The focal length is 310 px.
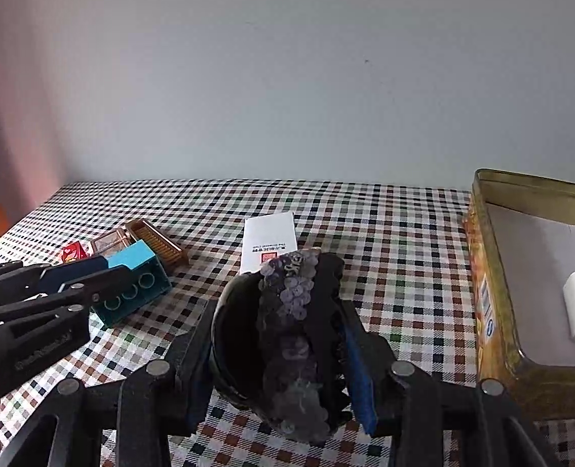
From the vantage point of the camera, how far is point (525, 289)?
0.510 ft

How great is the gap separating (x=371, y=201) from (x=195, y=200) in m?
0.184

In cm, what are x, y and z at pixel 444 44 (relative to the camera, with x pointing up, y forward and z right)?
(16.3, 21.0, 13.8)

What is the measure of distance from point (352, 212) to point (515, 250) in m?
0.141

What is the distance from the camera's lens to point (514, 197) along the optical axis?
21.0 cm

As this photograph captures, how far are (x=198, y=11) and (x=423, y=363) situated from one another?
0.354 metres

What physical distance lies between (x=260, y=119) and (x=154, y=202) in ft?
0.509

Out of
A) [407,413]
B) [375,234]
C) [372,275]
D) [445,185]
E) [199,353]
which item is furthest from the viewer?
[445,185]

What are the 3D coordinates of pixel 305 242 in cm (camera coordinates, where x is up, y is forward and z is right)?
(-0.7, 24.1, 1.4)

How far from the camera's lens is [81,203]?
1.234ft

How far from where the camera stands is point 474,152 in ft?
0.834

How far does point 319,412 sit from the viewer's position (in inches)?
3.32

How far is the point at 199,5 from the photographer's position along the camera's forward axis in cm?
24.6

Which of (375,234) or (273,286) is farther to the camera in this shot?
(375,234)

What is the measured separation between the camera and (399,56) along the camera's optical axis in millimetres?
230

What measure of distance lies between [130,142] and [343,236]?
313mm

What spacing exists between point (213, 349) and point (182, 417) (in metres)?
0.030

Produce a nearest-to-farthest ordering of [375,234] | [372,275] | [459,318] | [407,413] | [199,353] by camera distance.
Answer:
1. [407,413]
2. [199,353]
3. [459,318]
4. [372,275]
5. [375,234]

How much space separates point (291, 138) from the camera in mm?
308

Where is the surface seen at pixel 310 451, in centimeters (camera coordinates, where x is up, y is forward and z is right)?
(-9.9, 11.6, 1.1)

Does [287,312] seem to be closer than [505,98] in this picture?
Yes

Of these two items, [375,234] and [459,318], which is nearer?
[459,318]

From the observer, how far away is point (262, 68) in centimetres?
27.3
